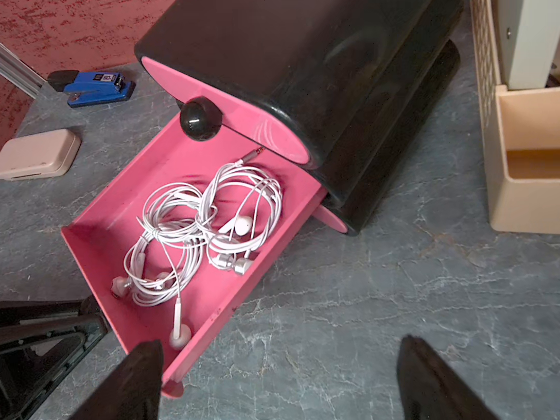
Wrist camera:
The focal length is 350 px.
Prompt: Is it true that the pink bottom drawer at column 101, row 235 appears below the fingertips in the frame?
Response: no

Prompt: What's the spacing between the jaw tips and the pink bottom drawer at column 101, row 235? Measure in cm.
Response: 31.8

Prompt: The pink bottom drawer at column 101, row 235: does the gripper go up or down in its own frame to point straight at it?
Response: down

